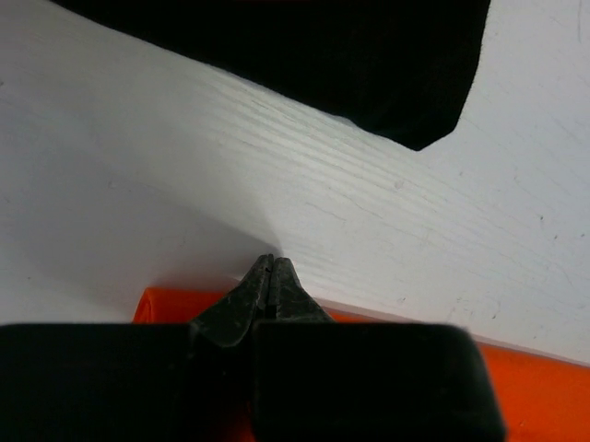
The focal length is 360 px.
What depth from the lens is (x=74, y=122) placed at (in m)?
0.11

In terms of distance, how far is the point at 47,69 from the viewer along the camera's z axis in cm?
10.7

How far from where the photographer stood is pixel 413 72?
108 millimetres

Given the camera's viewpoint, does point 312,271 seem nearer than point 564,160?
Yes

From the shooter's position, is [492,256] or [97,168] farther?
[492,256]

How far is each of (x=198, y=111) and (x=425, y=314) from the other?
0.15m

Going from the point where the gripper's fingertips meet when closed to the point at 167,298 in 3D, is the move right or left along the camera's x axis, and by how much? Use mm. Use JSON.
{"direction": "left", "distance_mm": 40}

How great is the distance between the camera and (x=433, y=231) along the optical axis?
6.73 inches

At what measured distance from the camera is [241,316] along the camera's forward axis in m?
0.09

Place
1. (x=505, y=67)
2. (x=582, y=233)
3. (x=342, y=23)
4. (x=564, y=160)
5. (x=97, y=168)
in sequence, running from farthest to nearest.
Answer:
(x=582, y=233) > (x=564, y=160) > (x=505, y=67) > (x=97, y=168) > (x=342, y=23)

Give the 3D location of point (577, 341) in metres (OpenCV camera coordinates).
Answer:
(0.192, 0.078, 0.238)

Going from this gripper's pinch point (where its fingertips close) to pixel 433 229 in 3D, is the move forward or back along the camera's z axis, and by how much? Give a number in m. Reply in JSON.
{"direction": "forward", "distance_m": 0.021}

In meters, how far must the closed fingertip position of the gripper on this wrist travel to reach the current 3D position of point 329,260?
0.03

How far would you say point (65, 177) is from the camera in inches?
4.68

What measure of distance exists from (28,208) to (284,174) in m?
0.09

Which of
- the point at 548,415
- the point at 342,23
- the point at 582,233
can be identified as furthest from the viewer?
the point at 548,415

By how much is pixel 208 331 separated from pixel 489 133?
0.494ft

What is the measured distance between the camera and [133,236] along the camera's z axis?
132 millimetres

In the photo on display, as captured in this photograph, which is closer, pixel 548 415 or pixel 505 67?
pixel 505 67

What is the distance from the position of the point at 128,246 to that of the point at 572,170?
0.21 meters

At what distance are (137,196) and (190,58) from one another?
0.165 feet

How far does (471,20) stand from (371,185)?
0.07m

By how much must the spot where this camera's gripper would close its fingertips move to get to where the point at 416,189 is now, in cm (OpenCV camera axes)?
(6.2, -3.2, 1.0)

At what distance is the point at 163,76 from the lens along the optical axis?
0.12 meters

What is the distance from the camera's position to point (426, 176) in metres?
0.16

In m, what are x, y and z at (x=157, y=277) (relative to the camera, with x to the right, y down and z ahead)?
(-0.051, 0.021, 0.140)

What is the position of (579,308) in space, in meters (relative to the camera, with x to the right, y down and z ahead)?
(0.184, 0.053, 0.226)
